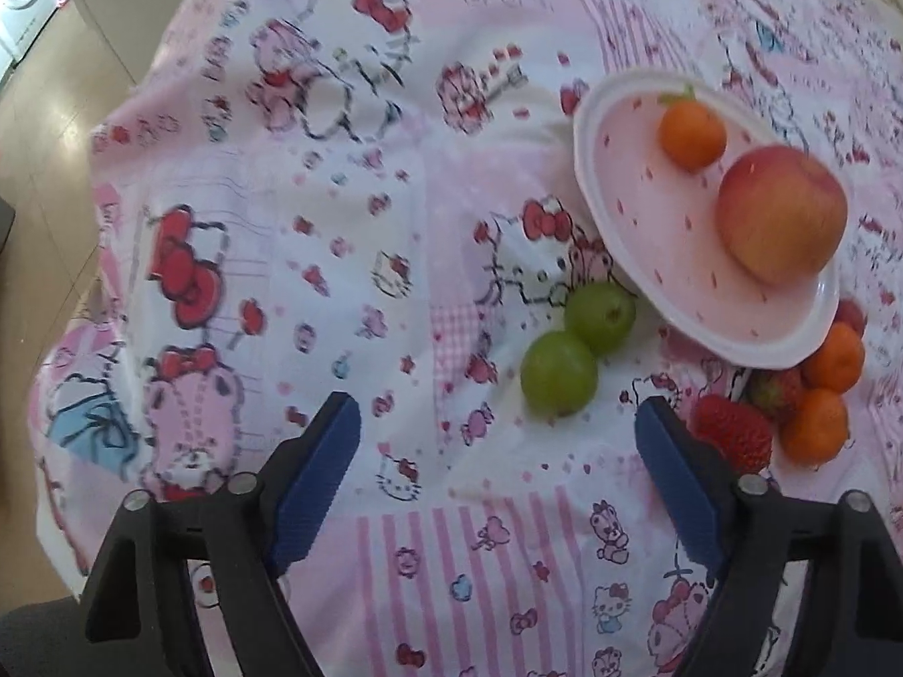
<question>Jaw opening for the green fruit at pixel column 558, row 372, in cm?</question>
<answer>The green fruit at pixel column 558, row 372: about 3.1 cm.</answer>
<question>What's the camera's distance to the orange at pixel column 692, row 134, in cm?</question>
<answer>21.0 cm from the camera.</answer>
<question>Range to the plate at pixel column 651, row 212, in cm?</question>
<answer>The depth is 21.6 cm.</answer>
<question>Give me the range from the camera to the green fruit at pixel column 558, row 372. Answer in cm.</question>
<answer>That's 15.4 cm.</answer>
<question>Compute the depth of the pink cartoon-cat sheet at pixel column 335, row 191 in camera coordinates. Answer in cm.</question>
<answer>Depth: 16.5 cm.</answer>
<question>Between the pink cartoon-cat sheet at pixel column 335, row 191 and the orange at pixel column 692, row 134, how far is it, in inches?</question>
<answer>I get 7.7 in.</answer>
